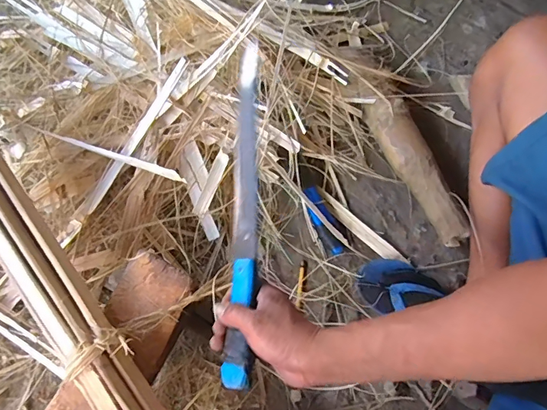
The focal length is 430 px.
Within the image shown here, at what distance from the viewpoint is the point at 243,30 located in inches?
30.68

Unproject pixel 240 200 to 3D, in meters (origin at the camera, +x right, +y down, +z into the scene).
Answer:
(-0.037, -0.005, 0.483)

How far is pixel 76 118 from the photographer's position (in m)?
0.76

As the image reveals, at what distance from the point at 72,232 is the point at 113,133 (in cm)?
18.7

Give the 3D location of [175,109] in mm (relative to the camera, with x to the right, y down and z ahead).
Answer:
(-172, -168, 756)

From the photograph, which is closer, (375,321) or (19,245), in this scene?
(375,321)

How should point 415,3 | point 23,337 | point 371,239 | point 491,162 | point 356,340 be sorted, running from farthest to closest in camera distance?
1. point 415,3
2. point 371,239
3. point 23,337
4. point 491,162
5. point 356,340

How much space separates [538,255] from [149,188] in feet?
1.83

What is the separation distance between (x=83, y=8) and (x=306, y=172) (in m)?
0.57

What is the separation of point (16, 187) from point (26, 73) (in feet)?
1.41

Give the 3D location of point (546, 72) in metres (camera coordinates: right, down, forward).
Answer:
(0.295, -0.143, 0.463)

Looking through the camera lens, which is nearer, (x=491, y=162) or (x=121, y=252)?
(x=491, y=162)

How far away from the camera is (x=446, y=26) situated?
3.308 feet

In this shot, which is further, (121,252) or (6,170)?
(121,252)

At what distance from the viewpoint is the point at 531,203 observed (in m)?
0.43

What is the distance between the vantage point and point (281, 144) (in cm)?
74.0

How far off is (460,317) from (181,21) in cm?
78.3

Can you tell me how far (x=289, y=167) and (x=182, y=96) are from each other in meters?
0.23

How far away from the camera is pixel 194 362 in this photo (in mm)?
657

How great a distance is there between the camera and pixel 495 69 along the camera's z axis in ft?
1.59

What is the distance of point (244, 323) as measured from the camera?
16.24 inches

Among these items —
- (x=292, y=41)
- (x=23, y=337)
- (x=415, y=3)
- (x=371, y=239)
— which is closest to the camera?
(x=23, y=337)

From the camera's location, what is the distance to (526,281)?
326 millimetres
